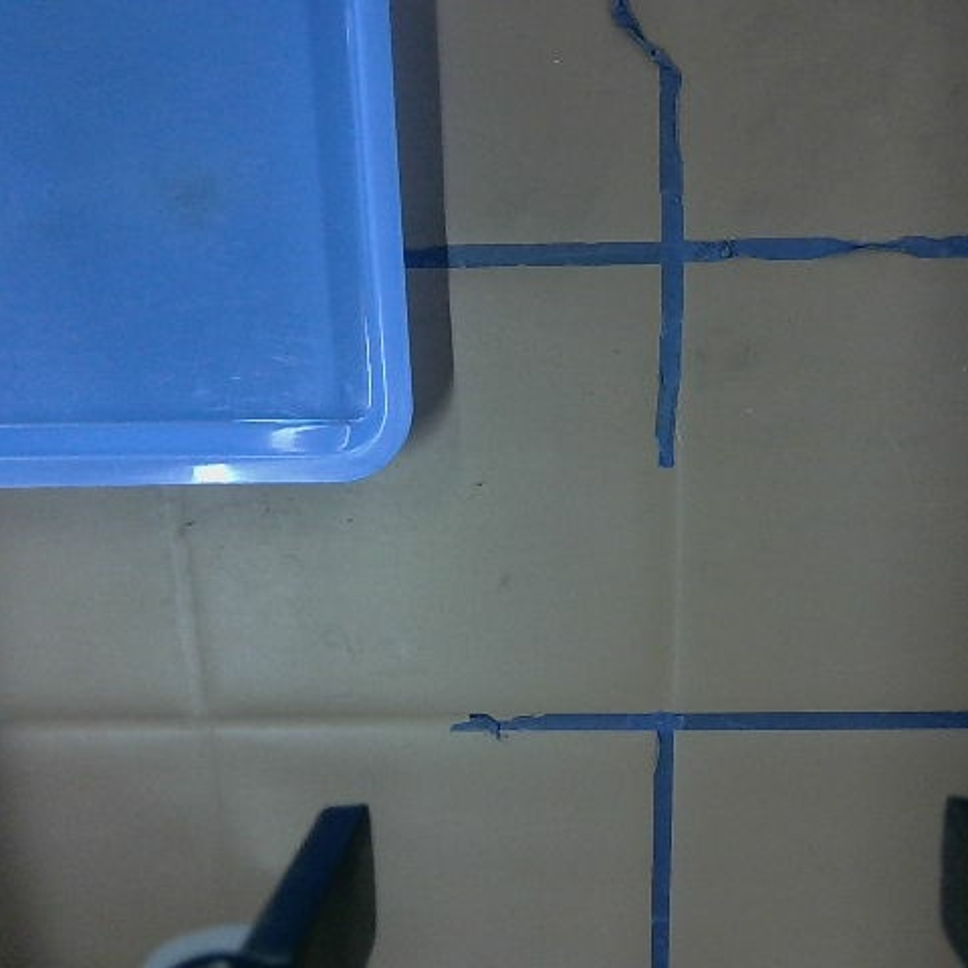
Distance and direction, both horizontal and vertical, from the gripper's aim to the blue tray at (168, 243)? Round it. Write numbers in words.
left twenty centimetres, then up fourteen centimetres
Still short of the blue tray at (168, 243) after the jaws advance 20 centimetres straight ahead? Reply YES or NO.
YES
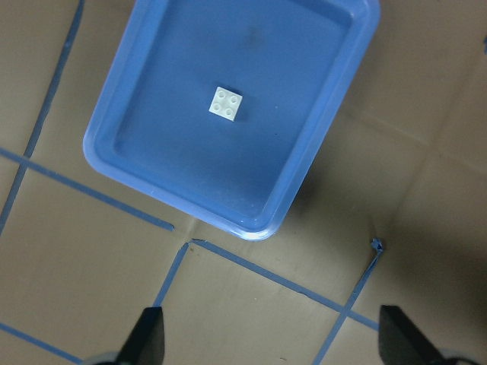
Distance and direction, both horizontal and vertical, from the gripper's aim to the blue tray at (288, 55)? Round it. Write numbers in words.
right four centimetres, then up nineteen centimetres
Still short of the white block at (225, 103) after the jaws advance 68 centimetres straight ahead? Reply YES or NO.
NO
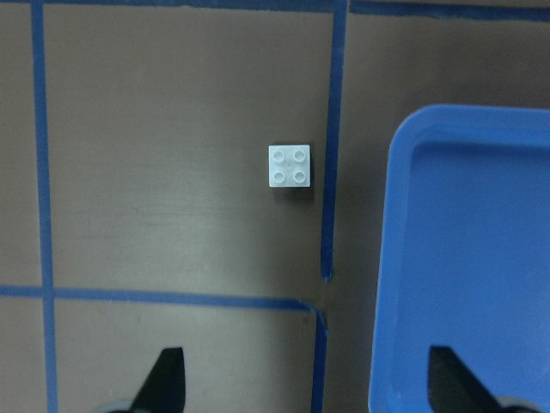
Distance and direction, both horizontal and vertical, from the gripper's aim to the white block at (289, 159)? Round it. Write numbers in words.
left zero centimetres, then up eight centimetres
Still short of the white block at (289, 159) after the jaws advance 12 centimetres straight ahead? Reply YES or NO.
YES
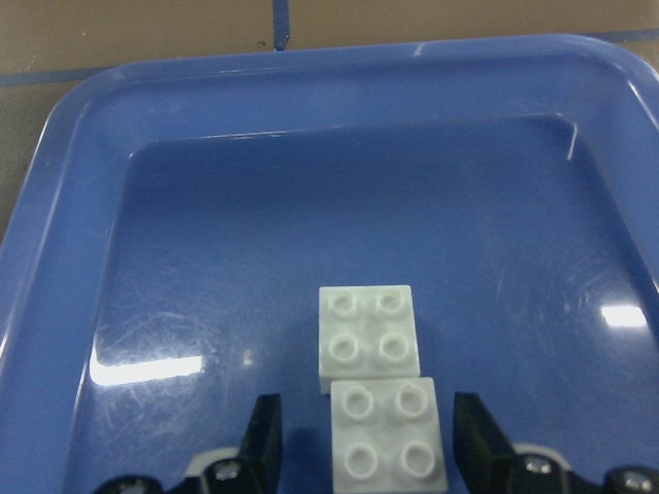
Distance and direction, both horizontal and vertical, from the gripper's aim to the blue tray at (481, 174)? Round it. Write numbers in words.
right six centimetres, then up eight centimetres
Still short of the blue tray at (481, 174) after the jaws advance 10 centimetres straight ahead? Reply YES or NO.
NO
